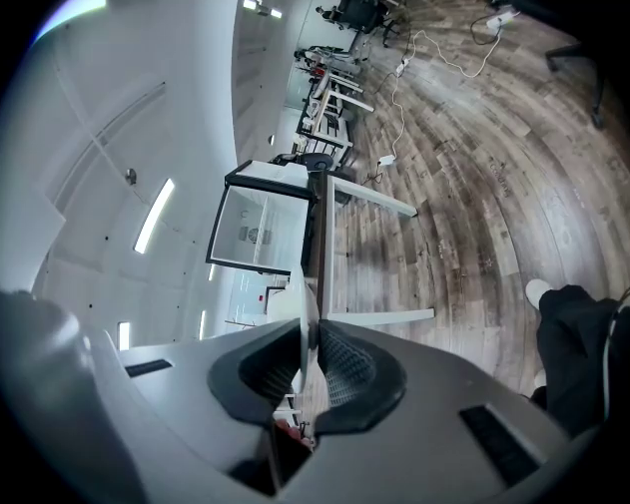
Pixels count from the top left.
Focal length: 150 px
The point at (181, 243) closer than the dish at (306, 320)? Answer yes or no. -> no
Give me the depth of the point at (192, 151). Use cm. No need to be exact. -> approximately 223 cm
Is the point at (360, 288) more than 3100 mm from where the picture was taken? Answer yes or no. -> no
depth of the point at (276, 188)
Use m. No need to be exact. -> approximately 0.71 m
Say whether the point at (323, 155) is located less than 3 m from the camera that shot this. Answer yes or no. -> yes
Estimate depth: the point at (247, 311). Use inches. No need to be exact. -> approximately 172 in
